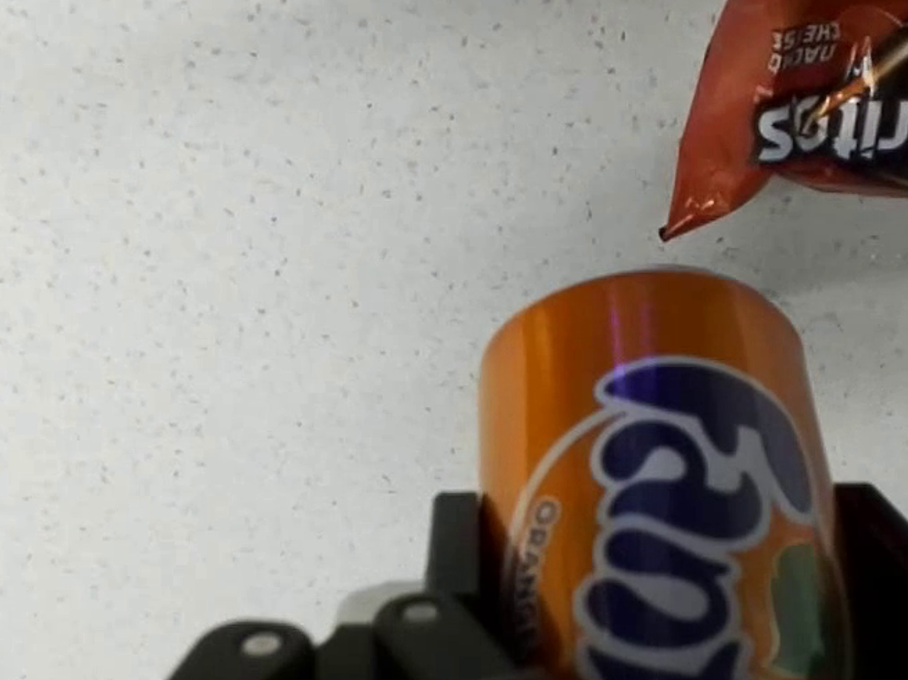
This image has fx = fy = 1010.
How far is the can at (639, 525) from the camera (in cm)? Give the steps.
Physical size ≈ 5.1 cm
Opposite edges: (482, 543), (835, 503)
Apparent size = √((835 - 482)² + (543 - 503)²) = 355 px
Distance = focal length × physical size / apparent size = 1010 × 5.1 / 355 = 14.5 cm
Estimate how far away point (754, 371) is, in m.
0.15
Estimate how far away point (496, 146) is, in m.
0.37
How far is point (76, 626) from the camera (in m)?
0.54
